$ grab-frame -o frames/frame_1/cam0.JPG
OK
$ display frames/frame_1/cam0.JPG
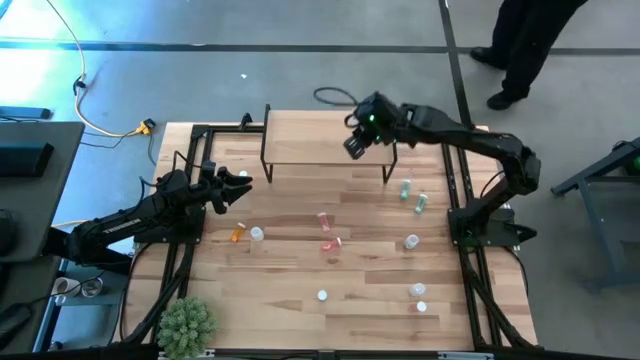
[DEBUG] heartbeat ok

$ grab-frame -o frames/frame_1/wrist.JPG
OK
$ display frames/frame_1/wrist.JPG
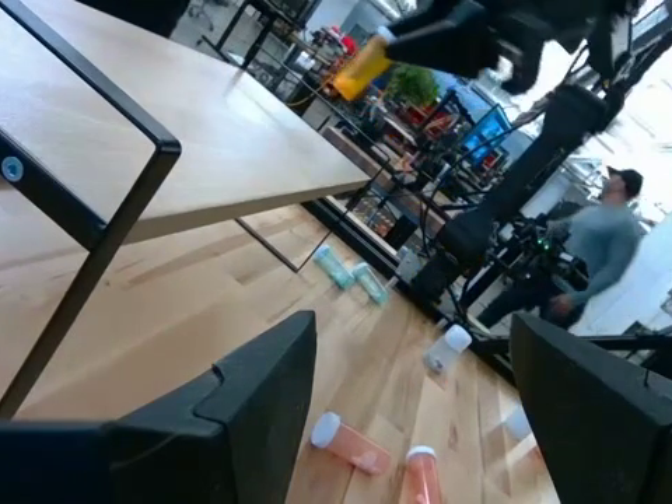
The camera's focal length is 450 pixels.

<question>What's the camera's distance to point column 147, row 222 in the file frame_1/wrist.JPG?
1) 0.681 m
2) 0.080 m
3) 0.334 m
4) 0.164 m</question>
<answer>4)</answer>
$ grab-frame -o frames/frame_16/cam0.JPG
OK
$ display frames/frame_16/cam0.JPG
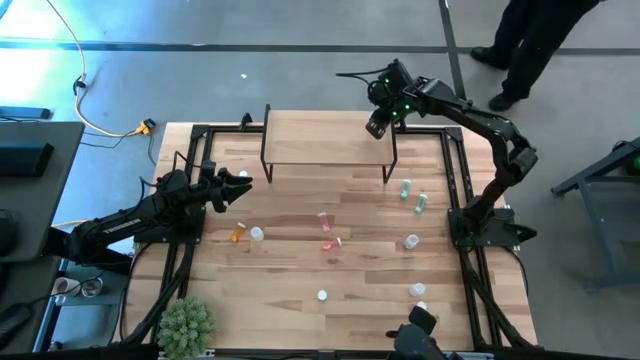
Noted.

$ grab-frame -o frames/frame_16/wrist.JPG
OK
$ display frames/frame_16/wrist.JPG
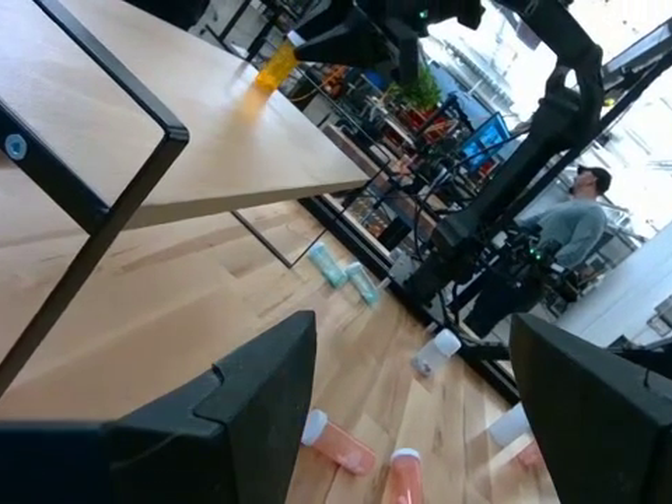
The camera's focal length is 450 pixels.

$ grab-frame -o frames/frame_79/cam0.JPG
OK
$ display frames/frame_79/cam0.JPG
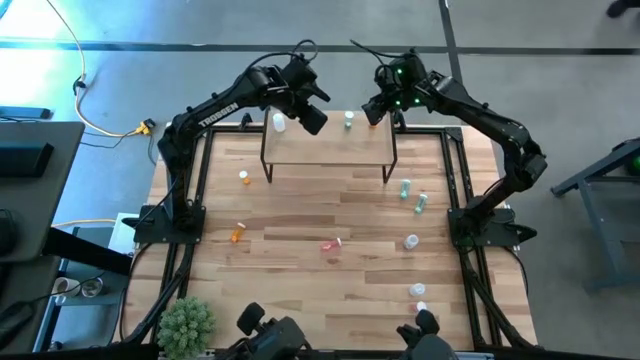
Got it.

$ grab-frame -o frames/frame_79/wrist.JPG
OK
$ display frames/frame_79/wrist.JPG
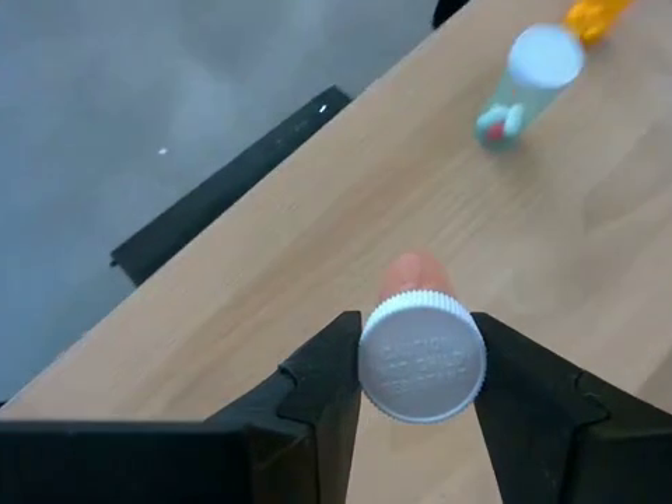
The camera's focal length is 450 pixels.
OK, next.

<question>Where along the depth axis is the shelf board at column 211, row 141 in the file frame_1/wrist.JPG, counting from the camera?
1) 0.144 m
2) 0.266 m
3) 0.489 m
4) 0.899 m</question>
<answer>2)</answer>
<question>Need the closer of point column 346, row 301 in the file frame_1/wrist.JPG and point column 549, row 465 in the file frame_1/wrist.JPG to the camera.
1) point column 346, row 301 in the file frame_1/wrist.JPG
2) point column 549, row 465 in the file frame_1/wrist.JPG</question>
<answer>2)</answer>
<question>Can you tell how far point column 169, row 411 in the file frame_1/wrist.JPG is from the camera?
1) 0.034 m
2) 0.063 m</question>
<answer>2)</answer>
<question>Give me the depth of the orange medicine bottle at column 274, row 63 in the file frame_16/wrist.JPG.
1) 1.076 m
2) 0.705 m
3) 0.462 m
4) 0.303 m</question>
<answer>3)</answer>
